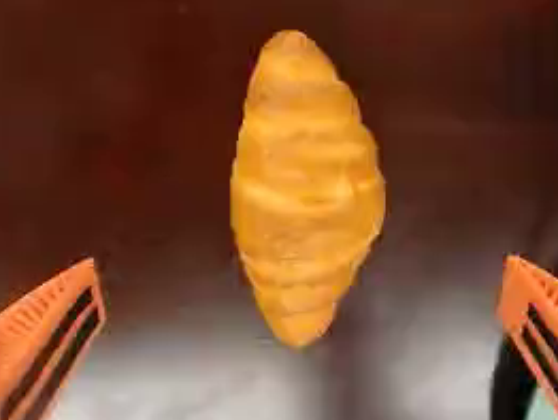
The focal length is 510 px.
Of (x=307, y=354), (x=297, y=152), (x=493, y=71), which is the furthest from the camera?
(x=307, y=354)

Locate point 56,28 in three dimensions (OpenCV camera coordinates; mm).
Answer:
(-90, -74, 205)

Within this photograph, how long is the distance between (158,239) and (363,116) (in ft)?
0.375

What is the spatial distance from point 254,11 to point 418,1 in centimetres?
7.6

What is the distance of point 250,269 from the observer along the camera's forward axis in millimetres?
230

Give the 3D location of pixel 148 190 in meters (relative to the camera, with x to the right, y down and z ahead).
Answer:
(-0.060, -0.010, 0.237)

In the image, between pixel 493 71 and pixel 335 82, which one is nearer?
pixel 335 82

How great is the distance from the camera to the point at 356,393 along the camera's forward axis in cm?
30.5

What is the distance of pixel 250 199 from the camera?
0.208 m

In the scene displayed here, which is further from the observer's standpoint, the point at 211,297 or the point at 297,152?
the point at 211,297

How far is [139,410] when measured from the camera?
28.1 cm

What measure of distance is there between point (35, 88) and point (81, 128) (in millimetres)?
24

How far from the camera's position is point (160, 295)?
0.258 meters

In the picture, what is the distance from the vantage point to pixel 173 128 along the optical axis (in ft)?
0.751

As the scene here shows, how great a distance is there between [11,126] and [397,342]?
0.226 metres

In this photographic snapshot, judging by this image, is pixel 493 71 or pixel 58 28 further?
pixel 493 71

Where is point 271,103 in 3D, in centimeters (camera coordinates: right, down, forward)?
(-0.3, -4.3, 20.0)

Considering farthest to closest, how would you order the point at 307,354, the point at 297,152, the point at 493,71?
the point at 307,354, the point at 493,71, the point at 297,152

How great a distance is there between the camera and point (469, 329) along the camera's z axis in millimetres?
303

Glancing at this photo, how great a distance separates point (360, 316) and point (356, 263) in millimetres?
66

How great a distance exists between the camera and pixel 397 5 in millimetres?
225

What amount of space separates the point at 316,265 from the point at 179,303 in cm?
8.3

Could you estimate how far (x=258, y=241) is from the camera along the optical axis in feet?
0.703
